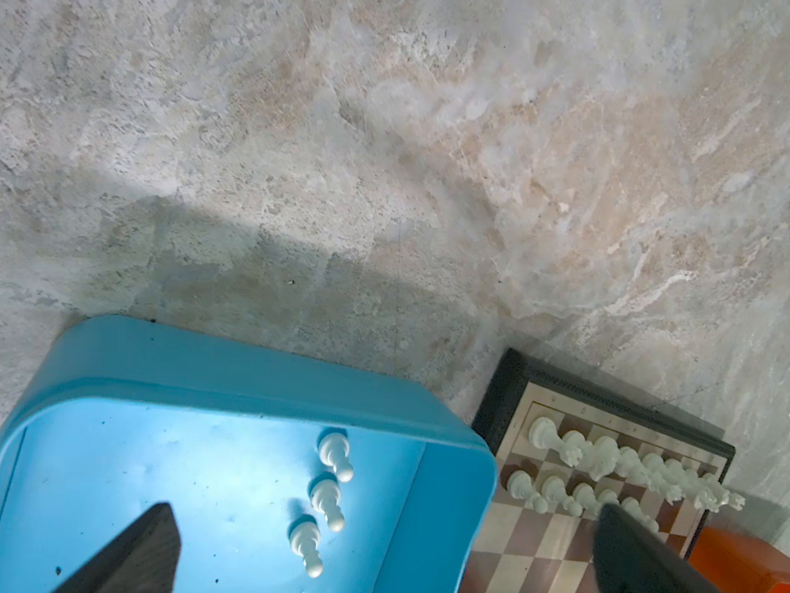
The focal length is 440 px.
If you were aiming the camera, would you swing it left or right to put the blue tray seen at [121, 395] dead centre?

left

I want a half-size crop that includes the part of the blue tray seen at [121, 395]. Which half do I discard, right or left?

right

